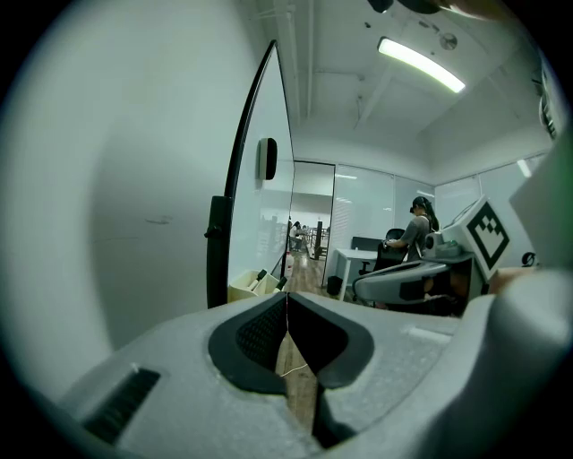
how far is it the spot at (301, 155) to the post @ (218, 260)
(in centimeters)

Best guess: 263.3 centimeters.

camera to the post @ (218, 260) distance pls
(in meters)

About 0.212 meters from the camera.

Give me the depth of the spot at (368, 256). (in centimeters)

About 199.4 centimeters from the camera.

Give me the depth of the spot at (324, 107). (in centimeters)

Depth: 210.4 centimeters.

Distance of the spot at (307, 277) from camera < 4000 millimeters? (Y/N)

Y

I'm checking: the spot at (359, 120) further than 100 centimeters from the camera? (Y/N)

Y

